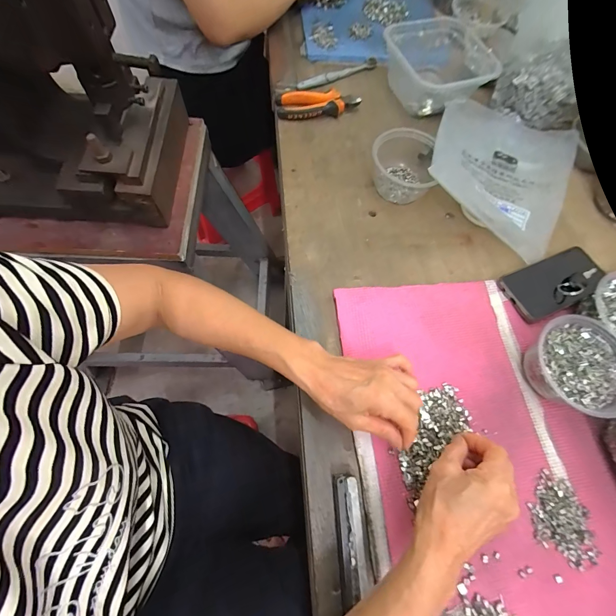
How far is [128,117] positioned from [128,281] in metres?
0.288

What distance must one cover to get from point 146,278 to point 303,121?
40.3cm

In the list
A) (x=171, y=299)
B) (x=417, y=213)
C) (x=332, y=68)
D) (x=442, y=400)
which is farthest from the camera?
(x=332, y=68)

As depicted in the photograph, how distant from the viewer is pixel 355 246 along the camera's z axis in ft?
1.560

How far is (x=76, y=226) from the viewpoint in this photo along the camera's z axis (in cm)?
49.3

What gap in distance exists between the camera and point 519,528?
1.105ft

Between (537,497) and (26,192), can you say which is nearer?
(537,497)

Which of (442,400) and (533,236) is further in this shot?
(533,236)

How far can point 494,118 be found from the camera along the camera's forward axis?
56.1 centimetres

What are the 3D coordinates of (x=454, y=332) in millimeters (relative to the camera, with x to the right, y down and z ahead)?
(197, 32, 420)

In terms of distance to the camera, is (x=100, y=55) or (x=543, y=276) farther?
(x=543, y=276)

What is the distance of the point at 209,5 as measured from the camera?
680 millimetres

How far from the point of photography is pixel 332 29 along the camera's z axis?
0.634 metres

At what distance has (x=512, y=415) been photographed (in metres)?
0.383

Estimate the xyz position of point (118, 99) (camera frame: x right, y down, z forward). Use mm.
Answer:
(-251, -276, 416)

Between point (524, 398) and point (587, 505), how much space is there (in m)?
0.125

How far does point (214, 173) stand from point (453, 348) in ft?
1.916

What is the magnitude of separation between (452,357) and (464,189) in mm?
256

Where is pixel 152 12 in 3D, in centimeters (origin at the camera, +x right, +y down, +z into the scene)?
(-30.2, -57.4, 61.0)

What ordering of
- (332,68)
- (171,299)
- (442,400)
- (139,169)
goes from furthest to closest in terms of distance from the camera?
(332,68) > (139,169) > (442,400) > (171,299)

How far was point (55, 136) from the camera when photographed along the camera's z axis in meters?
0.453

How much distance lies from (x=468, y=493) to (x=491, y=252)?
35.7 centimetres

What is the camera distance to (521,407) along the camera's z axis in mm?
387
